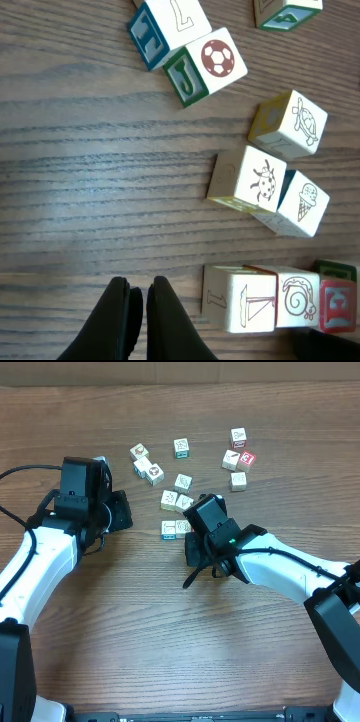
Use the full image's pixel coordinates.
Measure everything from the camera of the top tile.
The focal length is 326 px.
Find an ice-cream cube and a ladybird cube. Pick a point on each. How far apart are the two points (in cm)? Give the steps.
Ice-cream cube: at (304, 203), depth ≈ 19.0 cm
Ladybird cube: at (250, 179), depth ≈ 17.8 cm
Gap across the image ≈ 3.9 cm
Depth gap = 19.0 - 17.8 = 1.2 cm
Distance = √(gap across the image² + depth gap²) = √(3.9² + 1.2²) = 4.1 cm
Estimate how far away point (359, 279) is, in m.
0.199
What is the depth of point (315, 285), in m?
0.187
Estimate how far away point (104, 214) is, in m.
0.182
